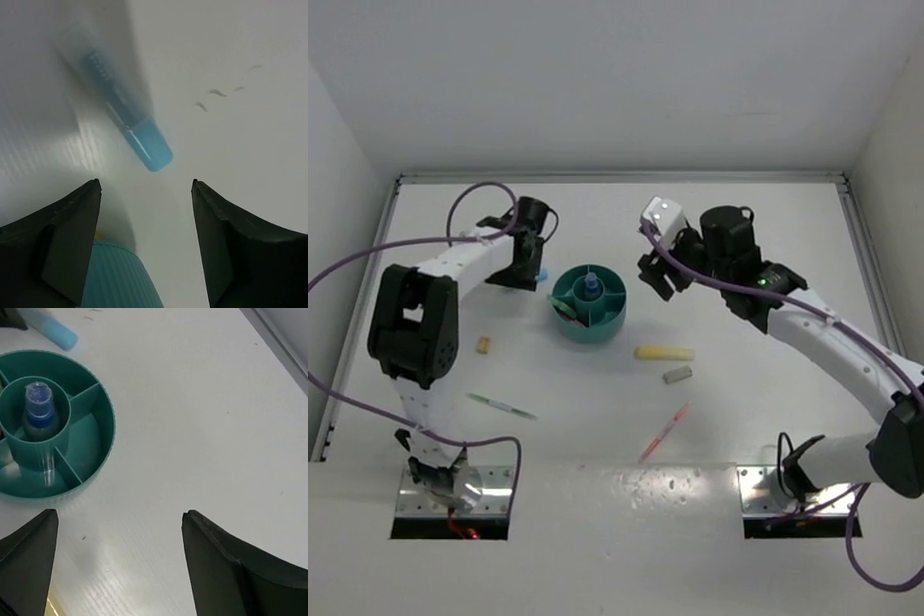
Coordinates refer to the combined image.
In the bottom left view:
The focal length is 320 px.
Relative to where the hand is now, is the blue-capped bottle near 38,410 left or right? left
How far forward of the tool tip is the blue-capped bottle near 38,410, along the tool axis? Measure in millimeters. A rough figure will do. 108
